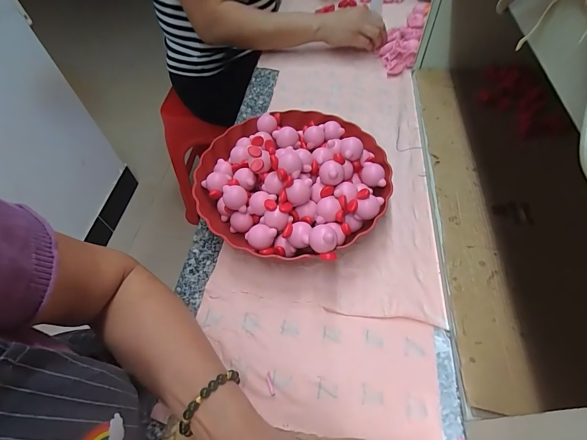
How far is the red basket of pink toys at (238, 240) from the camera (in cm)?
40.4
